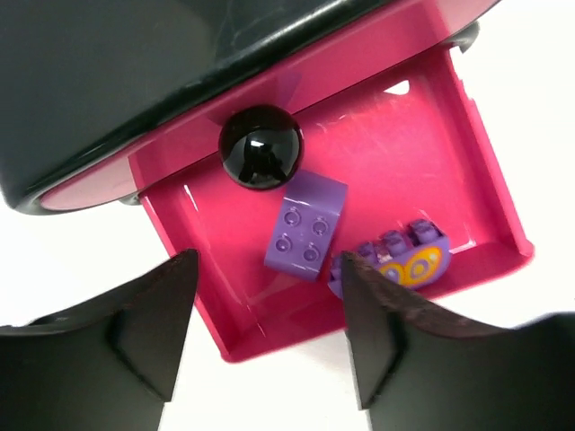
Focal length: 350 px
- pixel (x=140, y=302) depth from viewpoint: 9.1 centimeters
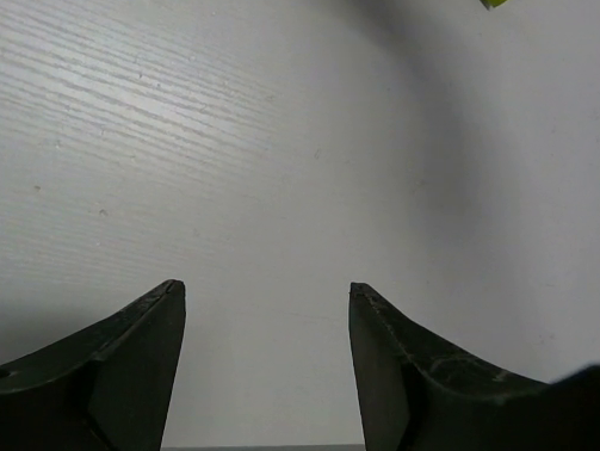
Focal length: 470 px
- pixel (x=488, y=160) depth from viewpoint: 40.8 centimeters
